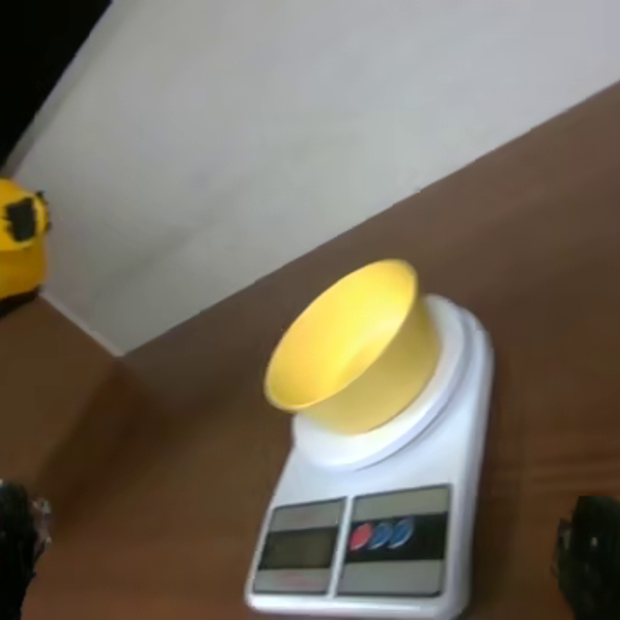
To be level with the scale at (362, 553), the gripper must still advance fifteen centimetres.
For the TCP to aim directly at the scale, the required in-plane correction is three centimetres right and seventeen centimetres down.
